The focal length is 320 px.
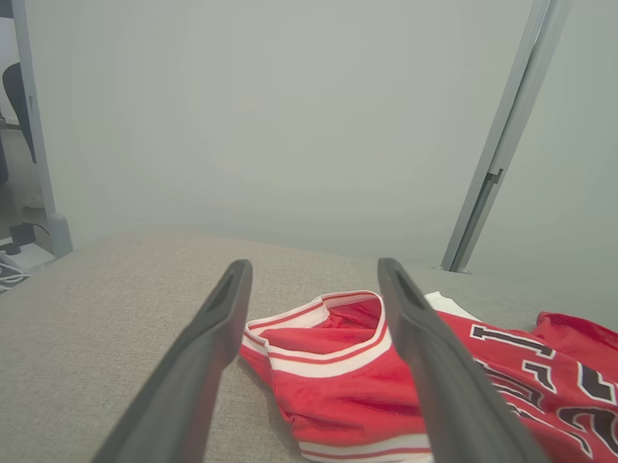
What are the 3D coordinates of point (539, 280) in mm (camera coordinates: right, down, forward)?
(601, 127, 789)

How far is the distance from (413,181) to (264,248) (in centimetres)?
40.6

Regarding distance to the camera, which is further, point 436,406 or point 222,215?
point 222,215

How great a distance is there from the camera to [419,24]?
1.951 ft

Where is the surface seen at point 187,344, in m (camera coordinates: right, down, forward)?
(-0.027, 0.025, 0.070)

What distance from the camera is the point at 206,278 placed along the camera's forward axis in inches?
14.56

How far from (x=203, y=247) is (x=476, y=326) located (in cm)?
35.4

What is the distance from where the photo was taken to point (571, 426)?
0.205 meters

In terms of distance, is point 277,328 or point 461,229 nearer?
point 277,328

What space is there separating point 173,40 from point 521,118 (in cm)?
71.7

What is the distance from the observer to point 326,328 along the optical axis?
267 millimetres

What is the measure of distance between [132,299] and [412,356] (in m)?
0.322

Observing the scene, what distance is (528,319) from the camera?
37.1 cm

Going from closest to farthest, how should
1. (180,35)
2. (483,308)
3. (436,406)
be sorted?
(436,406) → (483,308) → (180,35)

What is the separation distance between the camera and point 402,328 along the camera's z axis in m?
0.079

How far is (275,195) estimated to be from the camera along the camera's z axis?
2.401 feet

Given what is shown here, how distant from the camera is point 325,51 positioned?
61.8 centimetres
